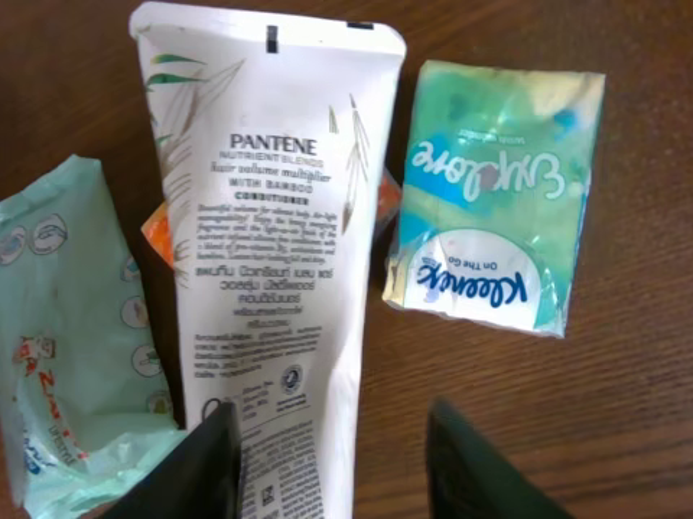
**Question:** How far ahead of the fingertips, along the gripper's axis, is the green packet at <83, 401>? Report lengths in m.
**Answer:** Approximately 0.049 m

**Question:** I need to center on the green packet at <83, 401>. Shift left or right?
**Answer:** Left

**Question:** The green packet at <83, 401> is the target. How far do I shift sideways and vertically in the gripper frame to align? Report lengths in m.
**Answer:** 0.085 m to the left, 0.040 m down

